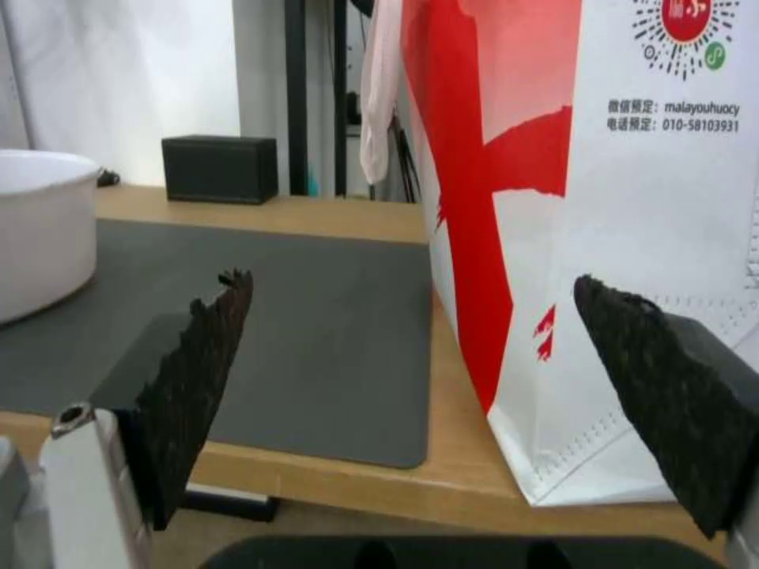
At its longest, the black tissue box measures roughly 22.7 cm.
Comparing how far the bowl and the black tissue box are from the camera, the farther is the black tissue box.
